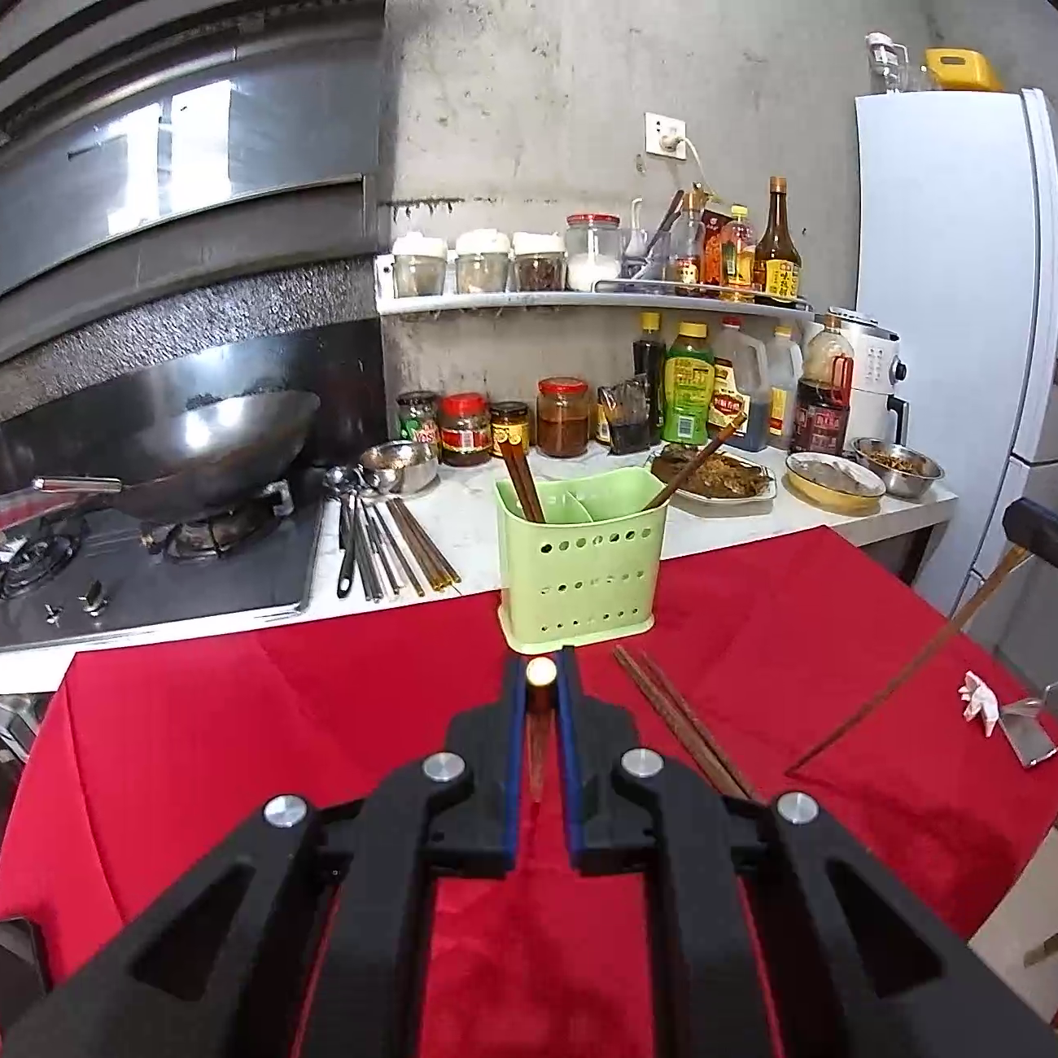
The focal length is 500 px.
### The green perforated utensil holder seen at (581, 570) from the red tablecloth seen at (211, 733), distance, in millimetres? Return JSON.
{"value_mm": 350}

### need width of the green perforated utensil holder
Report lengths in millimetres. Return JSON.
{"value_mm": 141}

